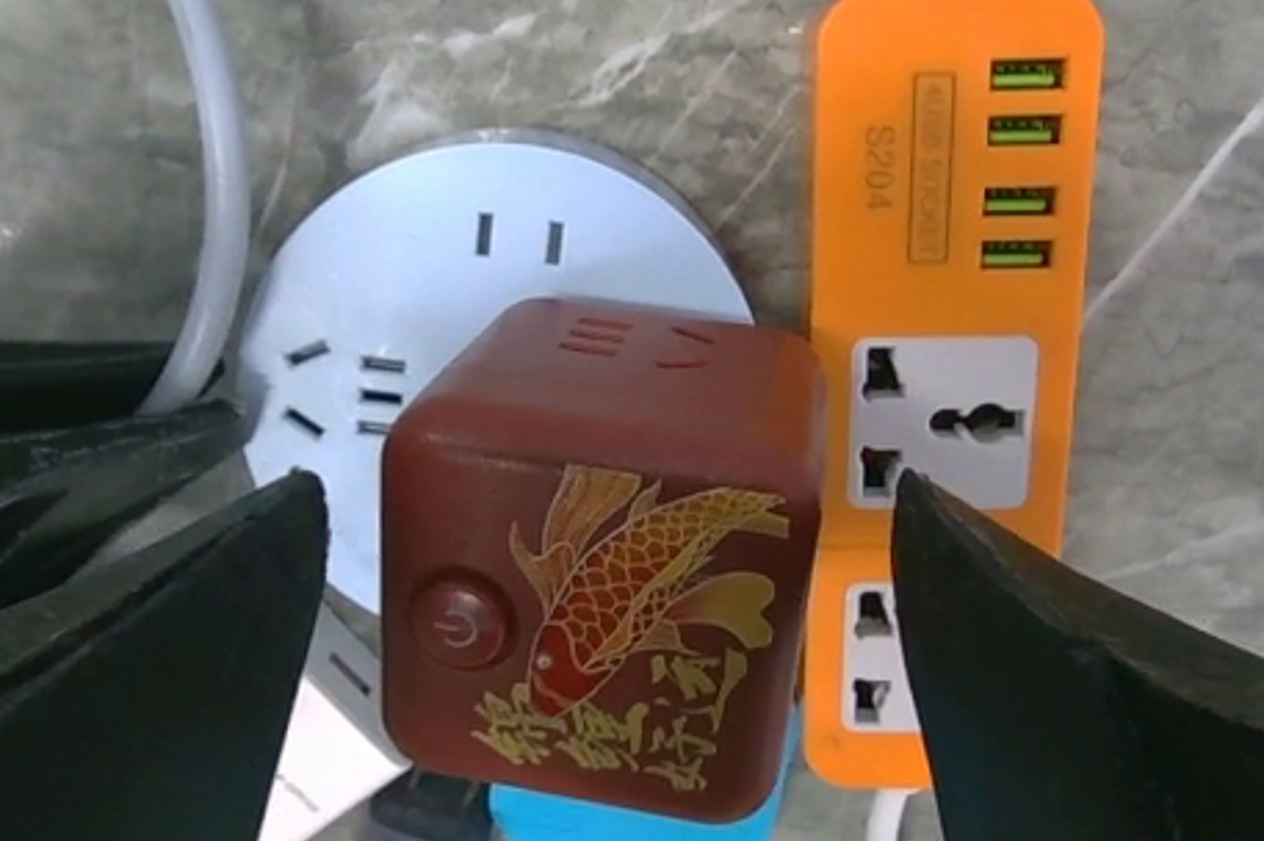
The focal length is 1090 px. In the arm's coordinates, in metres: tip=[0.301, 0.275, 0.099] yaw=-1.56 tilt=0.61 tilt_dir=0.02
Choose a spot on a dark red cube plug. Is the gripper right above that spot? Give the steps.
Dark red cube plug: pixel (607, 540)
Spot straight below the gripper: (601, 505)
Offset right in the image ≈ 0.002 m
Offset up in the image ≈ 0.001 m
Image right, in the arm's axes = (cos(yaw), sin(yaw)) = (cos(-1.56), sin(-1.56)) = (0.011, -1.000)
Image up, in the arm's axes = (-sin(yaw), cos(yaw)) = (1.000, 0.011)
Move = offset right × image right + offset up × image up = 0.002 × (0.011, -1.000) + 0.001 × (1.000, 0.011) = (0.001, -0.002) m
New position = tip + move = (0.301, 0.275) + (0.001, -0.002) = (0.302, 0.273) m
Length of the move = √(0.001² + (-0.002)²) = 0.002 m
Lined up (within 0.02 m)? 0.002 < 0.02, so yes
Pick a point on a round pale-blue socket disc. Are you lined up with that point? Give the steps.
Round pale-blue socket disc: pixel (452, 239)
Spot straight below the gripper: (601, 505)
Offset right in the image ≈ -0.029 m
Offset up in the image ≈ 0.029 m
Image right, in the arm's axes = (cos(yaw), sin(yaw)) = (cos(-1.56), sin(-1.56)) = (0.011, -1.000)
Image up, in the arm's axes = (-sin(yaw), cos(yaw)) = (1.000, 0.011)
Move = offset right × image right + offset up × image up = -0.029 × (0.011, -1.000) + 0.029 × (1.000, 0.011) = (0.029, 0.029) m
New position = tip + move = (0.301, 0.275) + (0.029, 0.029) = (0.330, 0.304) m
Length of the move = √(0.029² + 0.029²) = 0.041 m
Lined up (within 0.02 m)? 0.041 ≥ 0.02, so no
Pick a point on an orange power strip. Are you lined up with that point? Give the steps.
Orange power strip: pixel (952, 408)
Spot straight below the gripper: (601, 505)
Offset right in the image ≈ 0.063 m
Offset up in the image ≈ -0.003 m
Image right, in the arm's axes = (cos(yaw), sin(yaw)) = (cos(-1.56), sin(-1.56)) = (0.011, -1.000)
Image up, in the arm's axes = (-sin(yaw), cos(yaw)) = (1.000, 0.011)
Move = offset right × image right + offset up × image up = 0.063 × (0.011, -1.000) + (-0.003) × (1.000, 0.011) = (-0.002, -0.063) m
New position = tip + move = (0.301, 0.275) + (-0.002, -0.063) = (0.299, 0.212) m
Length of the move = √((-0.002)² + (-0.063)²) = 0.063 m
Lined up (within 0.02 m)? 0.063 ≥ 0.02, so no
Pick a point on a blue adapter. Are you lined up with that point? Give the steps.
Blue adapter: pixel (620, 834)
Spot straight below the gripper: (601, 505)
Offset right in the image ≈ 0.000 m
Offset up in the image ≈ -0.108 m
Image right, in the arm's axes = (cos(yaw), sin(yaw)) = (cos(-1.56), sin(-1.56)) = (0.011, -1.000)
Image up, in the arm's axes = (-sin(yaw), cos(yaw)) = (1.000, 0.011)
Move = offset right × image right + offset up × image up = 0.000 × (0.011, -1.000) + (-0.108) × (1.000, 0.011) = (-0.108, -0.001) m
New position = tip + move = (0.301, 0.275) + (-0.108, -0.001) = (0.193, 0.274) m
Length of the move = √((-0.108)² + (-0.001)²) = 0.108 m
Lined up (within 0.02 m)? 0.108 ≥ 0.02, so no
